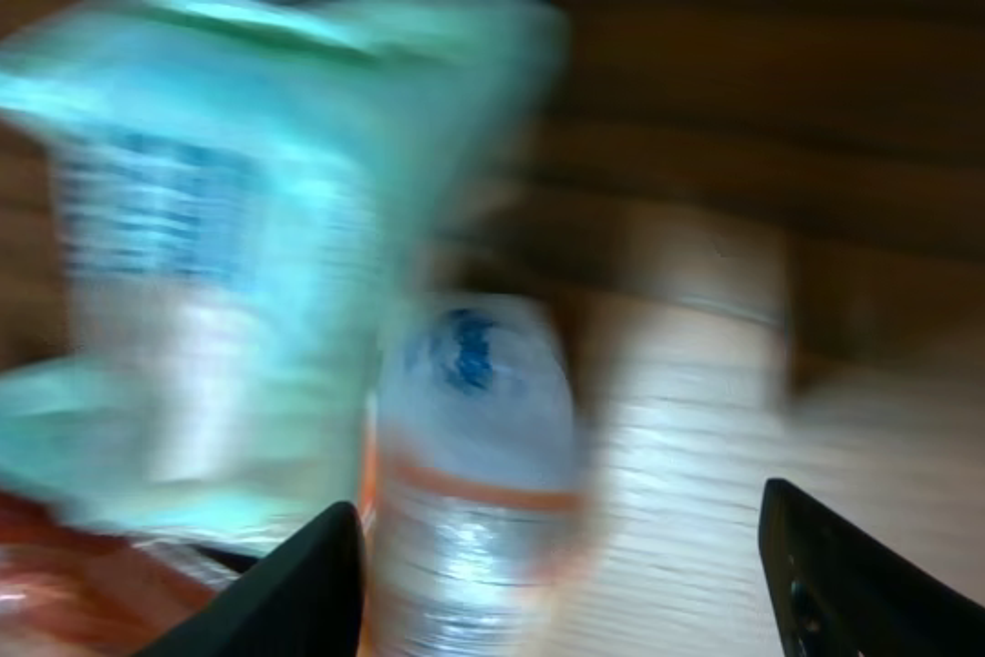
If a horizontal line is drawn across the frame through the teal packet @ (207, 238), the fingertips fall below it.
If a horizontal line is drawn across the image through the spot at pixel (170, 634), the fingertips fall above it.
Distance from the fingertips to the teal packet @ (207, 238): 8 centimetres.
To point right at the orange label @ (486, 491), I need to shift 1 centimetre to the left and 0 centimetres up.
